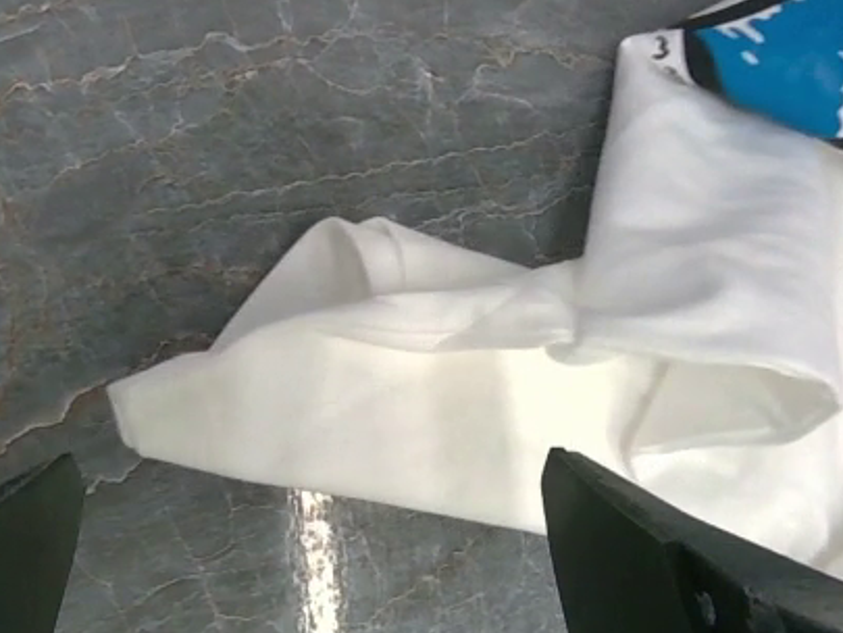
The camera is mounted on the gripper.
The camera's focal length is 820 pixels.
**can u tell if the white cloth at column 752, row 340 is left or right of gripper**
Right

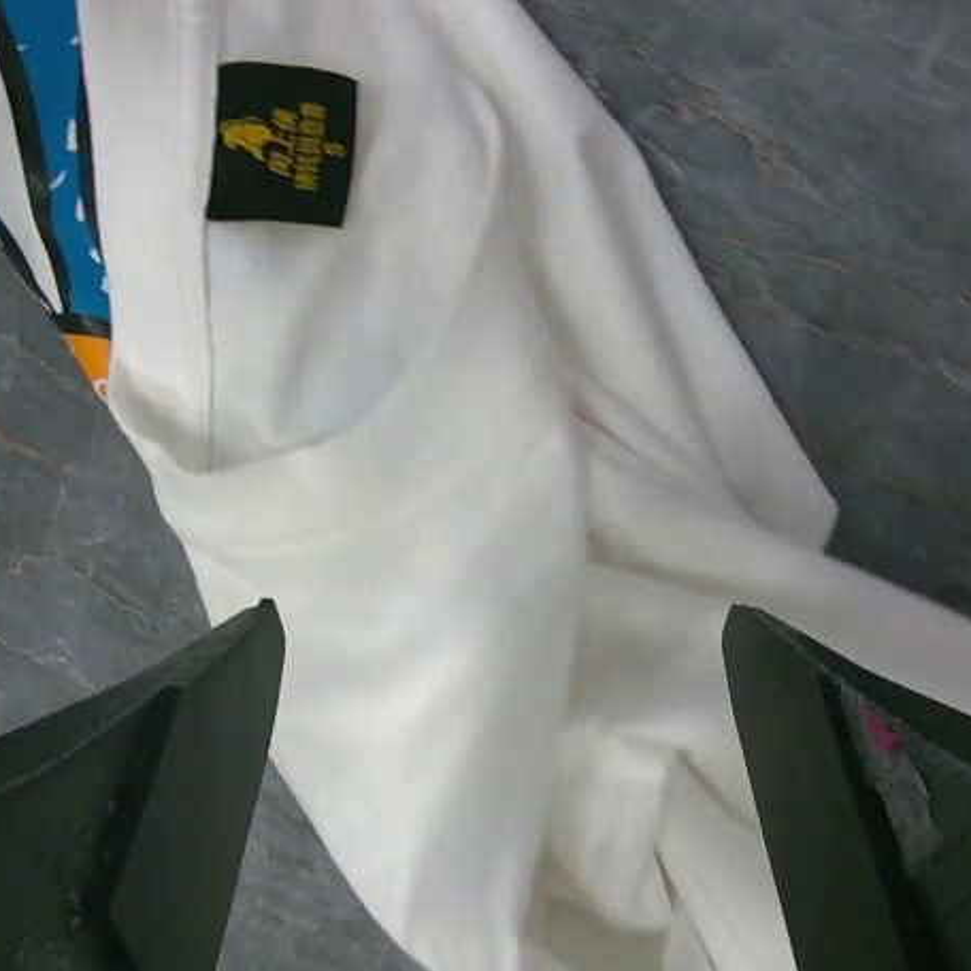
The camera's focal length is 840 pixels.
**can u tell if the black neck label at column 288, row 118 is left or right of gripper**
Left

